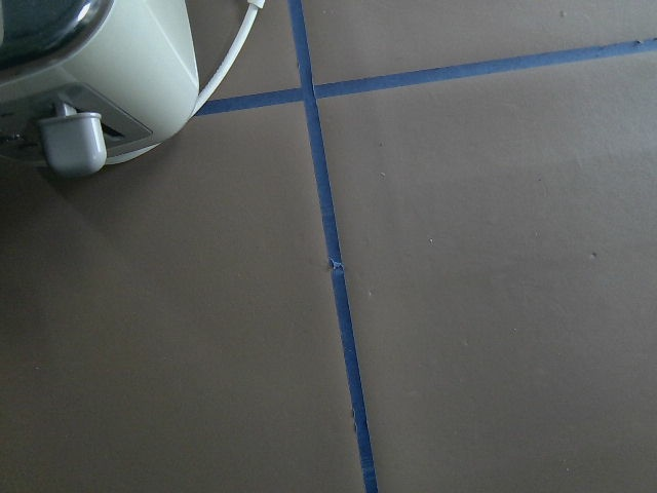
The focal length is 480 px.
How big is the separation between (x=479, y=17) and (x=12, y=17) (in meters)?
0.32

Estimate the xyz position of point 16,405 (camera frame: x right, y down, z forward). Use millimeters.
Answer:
(-237, 119, 361)

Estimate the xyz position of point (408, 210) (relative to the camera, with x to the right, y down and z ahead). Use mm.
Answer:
(62, -31, 373)

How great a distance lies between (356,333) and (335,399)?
5.5cm

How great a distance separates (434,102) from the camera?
0.37 metres

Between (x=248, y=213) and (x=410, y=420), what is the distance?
20.7 centimetres

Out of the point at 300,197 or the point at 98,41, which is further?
the point at 300,197

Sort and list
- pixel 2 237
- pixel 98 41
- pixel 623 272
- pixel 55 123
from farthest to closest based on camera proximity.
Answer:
pixel 623 272, pixel 2 237, pixel 55 123, pixel 98 41

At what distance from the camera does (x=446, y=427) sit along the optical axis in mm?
383

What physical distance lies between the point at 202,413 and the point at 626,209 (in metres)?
0.37

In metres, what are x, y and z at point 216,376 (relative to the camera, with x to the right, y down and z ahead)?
(-0.087, 0.098, 0.370)

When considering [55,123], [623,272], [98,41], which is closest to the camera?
[98,41]

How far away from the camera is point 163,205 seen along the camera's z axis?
0.36 m

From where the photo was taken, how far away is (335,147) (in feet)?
1.20

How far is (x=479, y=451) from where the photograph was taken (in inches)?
15.17

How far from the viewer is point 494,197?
376 mm

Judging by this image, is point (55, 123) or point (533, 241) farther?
point (533, 241)

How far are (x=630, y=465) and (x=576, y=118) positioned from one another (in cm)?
28.9

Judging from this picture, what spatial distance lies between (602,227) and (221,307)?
0.31 m

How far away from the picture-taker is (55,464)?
1.198ft

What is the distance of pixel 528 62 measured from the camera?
373mm

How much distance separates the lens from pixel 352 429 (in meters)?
0.38

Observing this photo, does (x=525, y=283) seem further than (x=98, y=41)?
Yes
